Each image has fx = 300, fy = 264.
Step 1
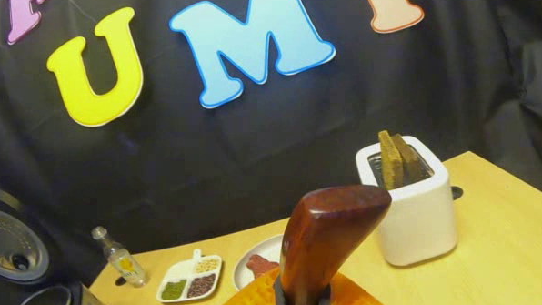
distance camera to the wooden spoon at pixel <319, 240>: 8.5 cm
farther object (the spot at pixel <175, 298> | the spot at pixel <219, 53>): the spot at pixel <219, 53>
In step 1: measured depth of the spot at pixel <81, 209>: 75.8 cm
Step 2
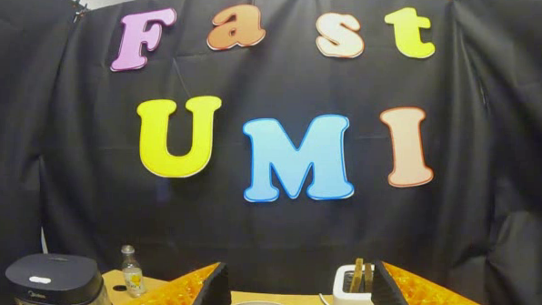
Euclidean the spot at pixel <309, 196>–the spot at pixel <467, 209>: 54.3 cm
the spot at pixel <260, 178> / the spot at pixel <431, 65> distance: 78.9 cm
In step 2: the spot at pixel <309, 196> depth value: 90.4 cm
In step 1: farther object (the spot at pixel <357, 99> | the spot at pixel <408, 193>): the spot at pixel <357, 99>
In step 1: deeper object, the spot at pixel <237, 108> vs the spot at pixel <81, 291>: the spot at pixel <237, 108>
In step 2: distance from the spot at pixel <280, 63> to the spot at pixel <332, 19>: 31.8 cm
